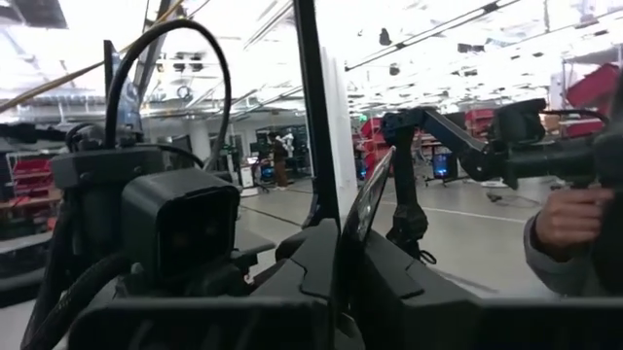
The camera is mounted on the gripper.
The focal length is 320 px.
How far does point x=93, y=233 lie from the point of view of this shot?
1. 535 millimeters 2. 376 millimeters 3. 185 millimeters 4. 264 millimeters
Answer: 3
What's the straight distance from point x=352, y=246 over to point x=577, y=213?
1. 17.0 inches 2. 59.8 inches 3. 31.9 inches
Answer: 1
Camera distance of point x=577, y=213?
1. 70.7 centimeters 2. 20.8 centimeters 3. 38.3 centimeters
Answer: 3
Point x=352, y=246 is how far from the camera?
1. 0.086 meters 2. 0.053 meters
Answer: 1
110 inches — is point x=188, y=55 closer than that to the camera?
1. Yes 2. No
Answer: 2
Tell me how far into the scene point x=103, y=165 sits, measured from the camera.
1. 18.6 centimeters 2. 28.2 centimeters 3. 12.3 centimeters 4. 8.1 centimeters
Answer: 1
